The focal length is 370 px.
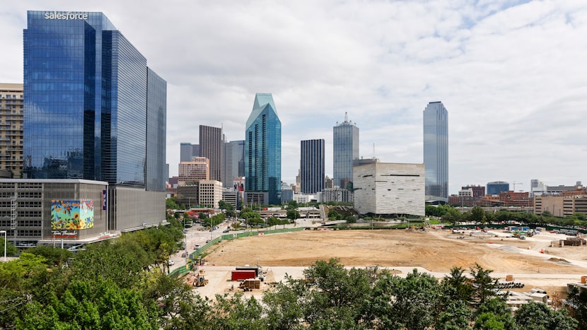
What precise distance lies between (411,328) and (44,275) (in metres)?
34.1

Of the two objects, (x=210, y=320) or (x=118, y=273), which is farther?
(x=118, y=273)

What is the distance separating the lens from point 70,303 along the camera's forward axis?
25969mm

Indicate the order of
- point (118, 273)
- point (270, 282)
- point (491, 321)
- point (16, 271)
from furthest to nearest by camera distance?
point (270, 282) > point (16, 271) > point (118, 273) > point (491, 321)

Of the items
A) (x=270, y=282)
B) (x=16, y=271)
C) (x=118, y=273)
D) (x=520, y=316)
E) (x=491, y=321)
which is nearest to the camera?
(x=491, y=321)

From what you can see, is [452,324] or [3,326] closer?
[452,324]

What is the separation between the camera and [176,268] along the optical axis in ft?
233

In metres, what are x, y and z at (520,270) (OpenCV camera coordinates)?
(46.83, 21.70, 77.00)

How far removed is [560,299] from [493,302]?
34.2 m

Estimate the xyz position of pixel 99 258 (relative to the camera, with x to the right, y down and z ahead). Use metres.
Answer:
(-22.30, 10.80, 42.94)

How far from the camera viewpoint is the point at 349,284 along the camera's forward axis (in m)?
33.7

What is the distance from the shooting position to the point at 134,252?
56688 millimetres

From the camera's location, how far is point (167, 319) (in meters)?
30.4

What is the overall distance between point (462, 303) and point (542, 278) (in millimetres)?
53136

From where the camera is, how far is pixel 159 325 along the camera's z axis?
98.7ft

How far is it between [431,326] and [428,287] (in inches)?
146

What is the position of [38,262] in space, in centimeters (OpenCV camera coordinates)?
(-3744, 1433, 5491)

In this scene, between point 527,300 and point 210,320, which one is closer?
point 210,320

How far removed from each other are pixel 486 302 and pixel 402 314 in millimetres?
7081

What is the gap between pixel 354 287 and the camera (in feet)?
111

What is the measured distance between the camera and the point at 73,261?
43000mm

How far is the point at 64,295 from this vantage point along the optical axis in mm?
27781

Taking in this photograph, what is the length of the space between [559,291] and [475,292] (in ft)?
105
